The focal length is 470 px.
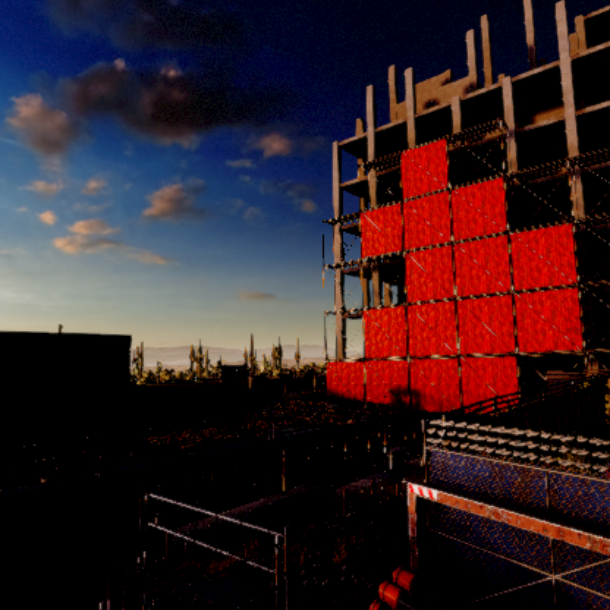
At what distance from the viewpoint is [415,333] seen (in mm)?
33689

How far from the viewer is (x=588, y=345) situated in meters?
27.4

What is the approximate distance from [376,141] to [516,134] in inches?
490

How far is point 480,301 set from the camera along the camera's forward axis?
100ft

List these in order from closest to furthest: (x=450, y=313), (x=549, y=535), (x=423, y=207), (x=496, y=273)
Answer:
(x=549, y=535)
(x=496, y=273)
(x=450, y=313)
(x=423, y=207)

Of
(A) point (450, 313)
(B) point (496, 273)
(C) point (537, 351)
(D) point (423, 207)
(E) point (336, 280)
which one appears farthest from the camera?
(E) point (336, 280)

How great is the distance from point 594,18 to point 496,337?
2938cm

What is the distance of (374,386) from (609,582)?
31.6 meters

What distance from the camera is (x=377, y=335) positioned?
36.0 metres

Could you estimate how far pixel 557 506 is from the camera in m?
4.92

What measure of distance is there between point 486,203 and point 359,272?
44.1 feet

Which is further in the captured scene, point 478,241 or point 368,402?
point 368,402

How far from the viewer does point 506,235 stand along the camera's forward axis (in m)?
29.6

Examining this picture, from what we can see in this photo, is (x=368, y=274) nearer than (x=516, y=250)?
No

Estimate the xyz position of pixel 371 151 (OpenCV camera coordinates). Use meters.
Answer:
(6.07, -13.36, 40.17)

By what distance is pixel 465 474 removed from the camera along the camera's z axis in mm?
6075

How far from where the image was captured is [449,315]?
105 ft

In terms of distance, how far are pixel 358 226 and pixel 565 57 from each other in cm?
1977

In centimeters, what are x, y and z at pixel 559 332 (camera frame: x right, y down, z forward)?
(1566, 162, 2689)

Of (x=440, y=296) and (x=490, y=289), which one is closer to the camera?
(x=490, y=289)

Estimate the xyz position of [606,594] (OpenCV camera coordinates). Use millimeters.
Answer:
(3018, 2880, 4345)

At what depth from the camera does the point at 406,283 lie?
34.5 meters

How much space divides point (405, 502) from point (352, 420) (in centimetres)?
2043
